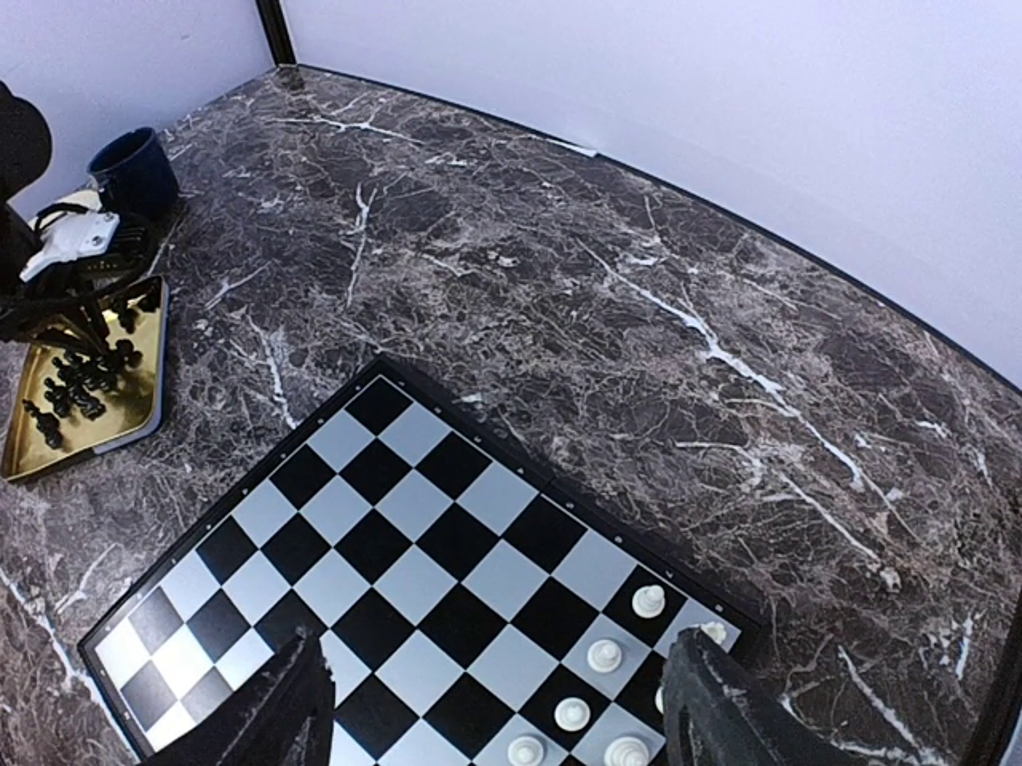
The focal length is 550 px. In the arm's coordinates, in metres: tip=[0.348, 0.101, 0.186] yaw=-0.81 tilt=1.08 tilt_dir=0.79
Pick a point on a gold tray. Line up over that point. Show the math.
Gold tray: at (133, 414)
Spot straight below the gripper: (518, 704)
Offset right in the image ≈ -0.292 m
Offset up in the image ≈ 0.180 m
Image right, in the arm's axes = (cos(yaw), sin(yaw)) = (cos(-0.81), sin(-0.81)) = (0.689, -0.724)
Image up, in the arm's axes = (-sin(yaw), cos(yaw)) = (0.724, 0.689)
Move = offset right · image right + offset up · image up = -0.292 · (0.689, -0.724) + 0.180 · (0.724, 0.689) = (-0.071, 0.335) m
Target = tip + move = (0.348, 0.101) + (-0.071, 0.335) = (0.277, 0.436) m
Length of the move = √((-0.071)² + 0.335²) = 0.342 m
Lined up already (within 0.02 m)? 0.342 ≥ 0.02, so no
